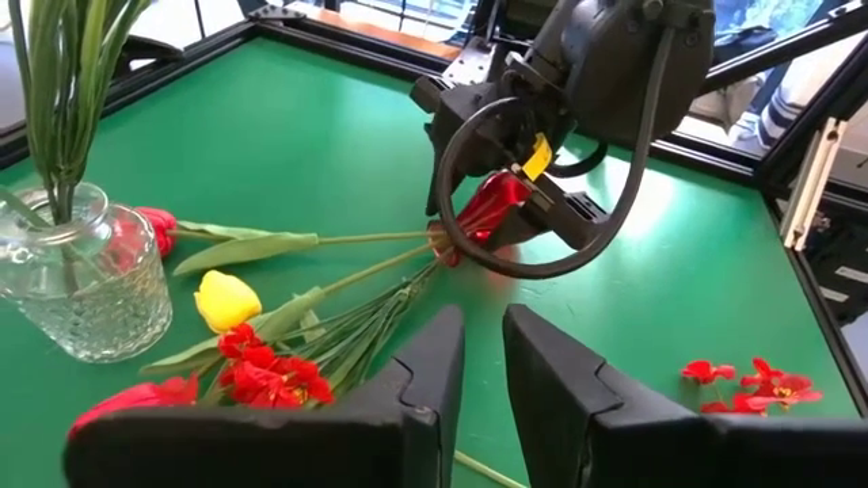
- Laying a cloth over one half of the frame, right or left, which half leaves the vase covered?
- left
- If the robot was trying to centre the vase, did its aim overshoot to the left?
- no
